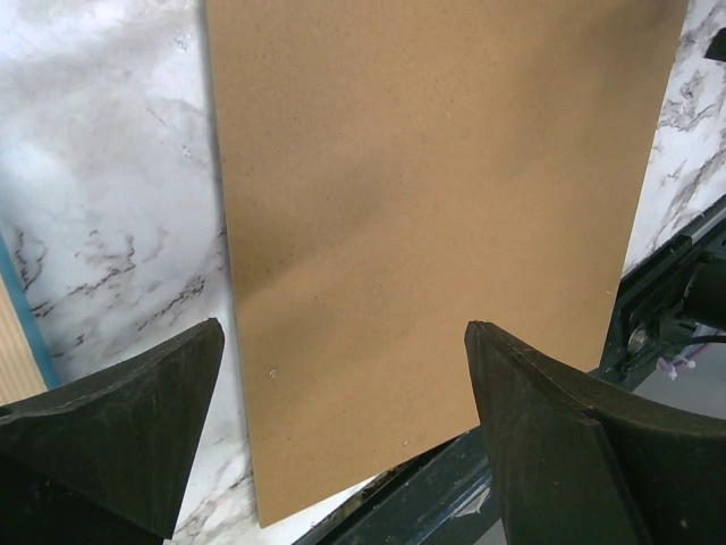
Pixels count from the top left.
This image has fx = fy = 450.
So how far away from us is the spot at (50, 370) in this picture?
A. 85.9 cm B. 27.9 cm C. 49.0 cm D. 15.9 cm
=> D
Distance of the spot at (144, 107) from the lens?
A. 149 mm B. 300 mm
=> A
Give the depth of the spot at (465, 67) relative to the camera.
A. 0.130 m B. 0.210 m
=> B
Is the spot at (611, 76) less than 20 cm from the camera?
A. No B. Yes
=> A
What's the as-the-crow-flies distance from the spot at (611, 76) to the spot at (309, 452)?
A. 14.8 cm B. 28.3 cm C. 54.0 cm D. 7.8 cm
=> B
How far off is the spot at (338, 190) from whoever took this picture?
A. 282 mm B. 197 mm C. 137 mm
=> B
